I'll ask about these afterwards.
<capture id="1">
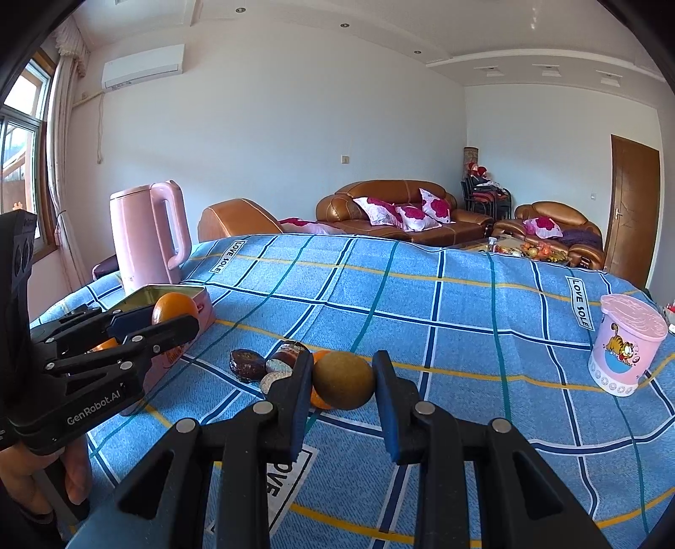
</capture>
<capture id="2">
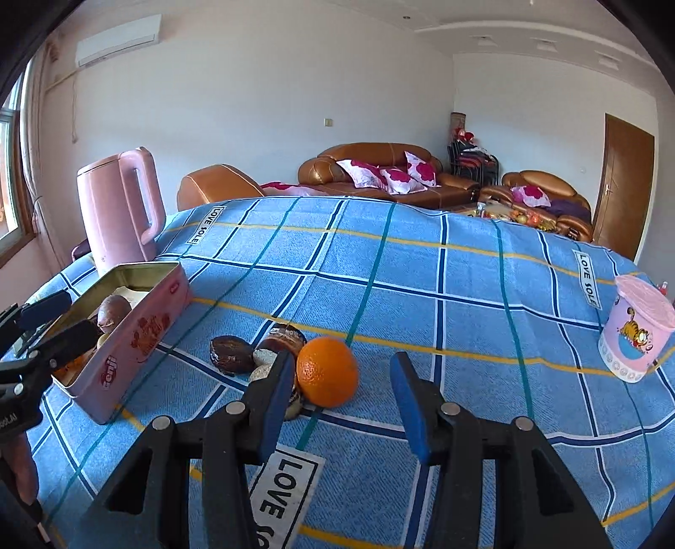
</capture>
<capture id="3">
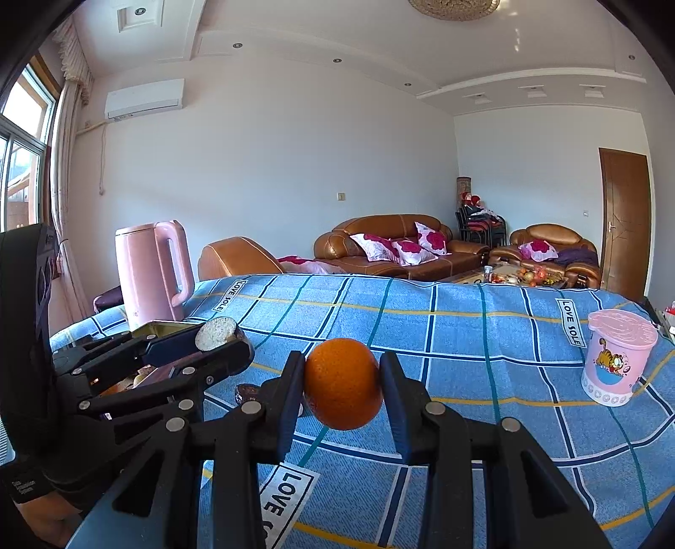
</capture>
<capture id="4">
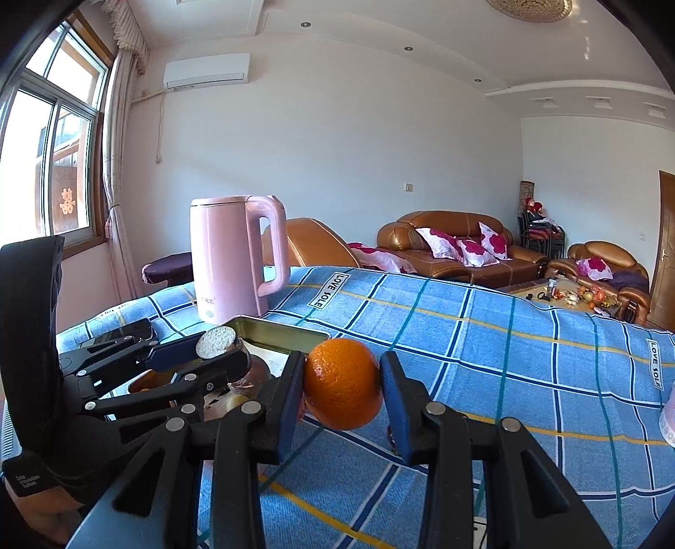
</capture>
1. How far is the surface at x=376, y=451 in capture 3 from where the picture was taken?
About 18.0 cm.
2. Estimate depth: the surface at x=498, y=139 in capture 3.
About 310.0 cm.
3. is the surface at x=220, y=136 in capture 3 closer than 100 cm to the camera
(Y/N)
N.
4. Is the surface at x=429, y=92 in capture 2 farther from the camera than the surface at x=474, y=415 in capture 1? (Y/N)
Y.
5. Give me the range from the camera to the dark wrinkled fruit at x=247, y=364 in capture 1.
About 21.0 cm.
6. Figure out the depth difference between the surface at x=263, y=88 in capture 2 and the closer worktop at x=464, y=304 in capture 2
About 152.9 cm.
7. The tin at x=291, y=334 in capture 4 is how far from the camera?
About 32.1 cm.
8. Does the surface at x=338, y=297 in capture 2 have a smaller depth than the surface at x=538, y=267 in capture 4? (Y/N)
Y.
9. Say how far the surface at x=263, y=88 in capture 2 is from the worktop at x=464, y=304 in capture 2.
About 256.9 cm.
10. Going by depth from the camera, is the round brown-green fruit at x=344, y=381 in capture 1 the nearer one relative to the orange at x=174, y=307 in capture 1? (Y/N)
Y.
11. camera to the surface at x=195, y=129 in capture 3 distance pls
About 178.2 cm.
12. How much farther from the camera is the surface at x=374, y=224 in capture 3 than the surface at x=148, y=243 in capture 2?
243.6 cm.
